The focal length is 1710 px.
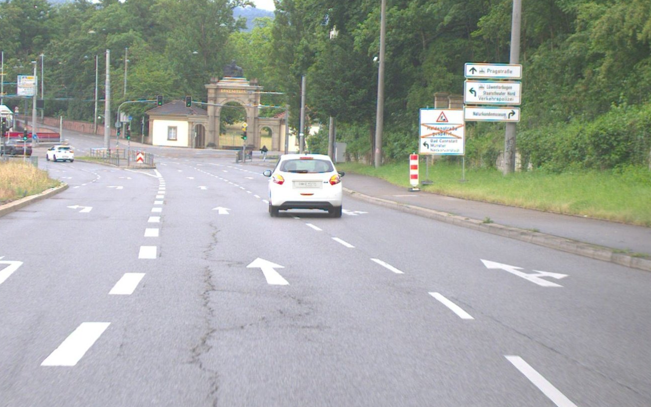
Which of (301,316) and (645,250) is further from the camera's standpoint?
(645,250)

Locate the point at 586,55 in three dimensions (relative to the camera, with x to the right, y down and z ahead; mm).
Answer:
(9635, -5414, 63351)

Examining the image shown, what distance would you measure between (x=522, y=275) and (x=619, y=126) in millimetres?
31110

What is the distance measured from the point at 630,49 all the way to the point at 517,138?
38.1 ft

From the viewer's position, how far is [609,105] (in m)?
60.4

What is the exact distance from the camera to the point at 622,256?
79.5ft

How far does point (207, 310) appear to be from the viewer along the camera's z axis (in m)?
15.8

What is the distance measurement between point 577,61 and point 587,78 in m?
3.14

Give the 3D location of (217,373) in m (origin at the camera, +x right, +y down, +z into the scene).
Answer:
(-0.73, 1.14, 11.59)

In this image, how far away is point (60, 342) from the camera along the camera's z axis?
13330mm

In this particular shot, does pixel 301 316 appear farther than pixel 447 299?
No

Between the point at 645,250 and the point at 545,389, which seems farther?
the point at 645,250

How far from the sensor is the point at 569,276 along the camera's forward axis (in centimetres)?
2018

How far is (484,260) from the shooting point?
75.8 ft

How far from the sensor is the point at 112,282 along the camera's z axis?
18544mm

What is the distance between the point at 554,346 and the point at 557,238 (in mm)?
15172

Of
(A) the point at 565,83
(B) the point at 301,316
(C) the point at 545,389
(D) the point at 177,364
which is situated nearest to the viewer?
(C) the point at 545,389

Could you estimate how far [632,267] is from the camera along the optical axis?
22.2m

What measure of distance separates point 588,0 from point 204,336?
52268 mm

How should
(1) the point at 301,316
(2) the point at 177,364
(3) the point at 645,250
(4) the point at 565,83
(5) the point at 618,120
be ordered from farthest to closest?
(4) the point at 565,83, (5) the point at 618,120, (3) the point at 645,250, (1) the point at 301,316, (2) the point at 177,364

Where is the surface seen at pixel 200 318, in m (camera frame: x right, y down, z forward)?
(-1.11, 1.02, 15.18)

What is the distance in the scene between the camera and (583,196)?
3971 cm

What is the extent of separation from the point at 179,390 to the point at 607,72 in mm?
51263
